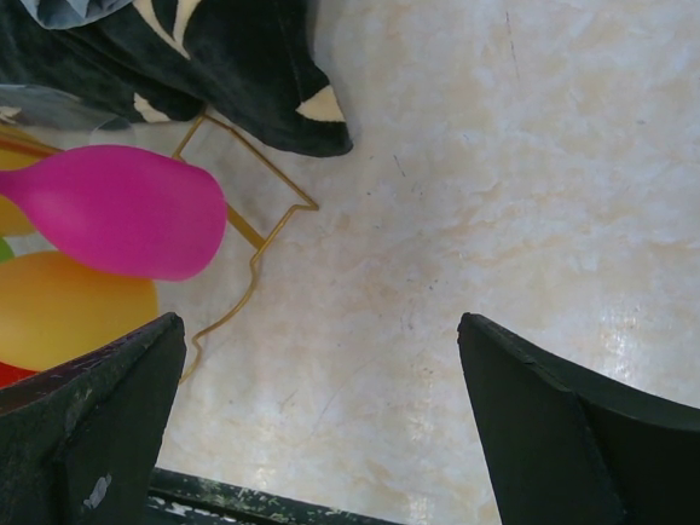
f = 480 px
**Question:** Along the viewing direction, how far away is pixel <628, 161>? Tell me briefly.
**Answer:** In this image, the depth of pixel <628, 161> is roughly 15.4 in.

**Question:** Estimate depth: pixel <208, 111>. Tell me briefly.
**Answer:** Pixel <208, 111> appears at a camera distance of 20.8 in.

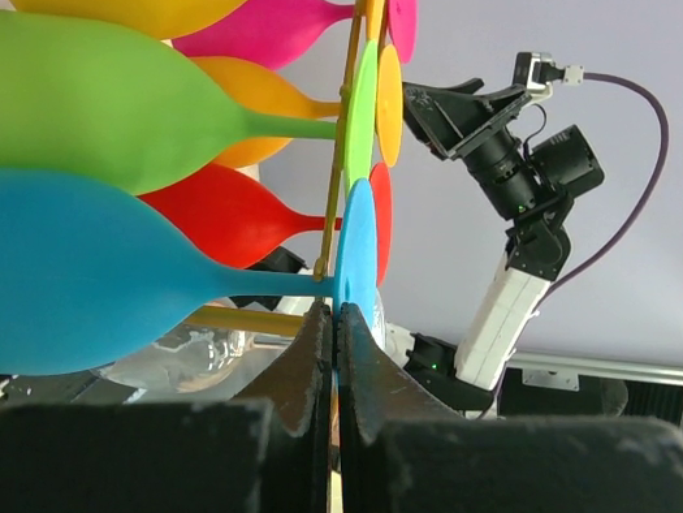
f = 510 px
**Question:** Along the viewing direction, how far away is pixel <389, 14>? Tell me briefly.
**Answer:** In this image, the depth of pixel <389, 14> is roughly 12.8 in.

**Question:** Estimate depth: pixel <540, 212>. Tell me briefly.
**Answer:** Pixel <540, 212> appears at a camera distance of 22.0 in.

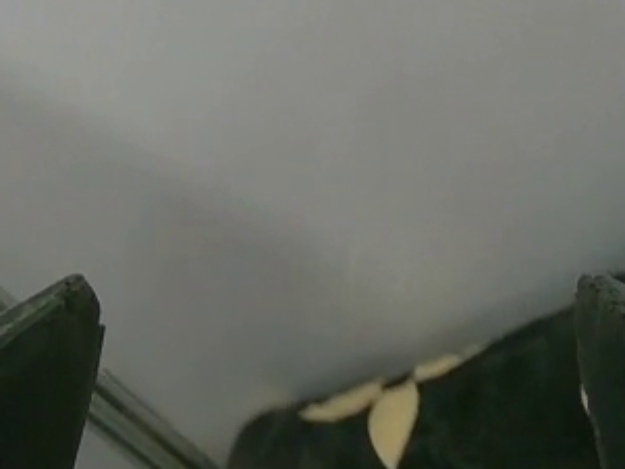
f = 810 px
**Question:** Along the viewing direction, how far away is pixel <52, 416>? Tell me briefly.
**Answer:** In this image, the depth of pixel <52, 416> is roughly 5.0 in.

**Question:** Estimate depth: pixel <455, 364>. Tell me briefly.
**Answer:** Pixel <455, 364> appears at a camera distance of 23.4 in.

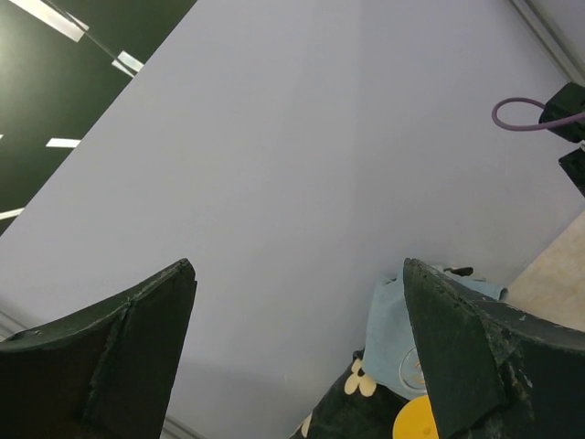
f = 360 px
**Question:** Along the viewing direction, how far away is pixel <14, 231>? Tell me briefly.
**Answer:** In this image, the depth of pixel <14, 231> is roughly 29.1 in.

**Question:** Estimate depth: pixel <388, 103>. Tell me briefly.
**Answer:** Pixel <388, 103> appears at a camera distance of 29.9 in.

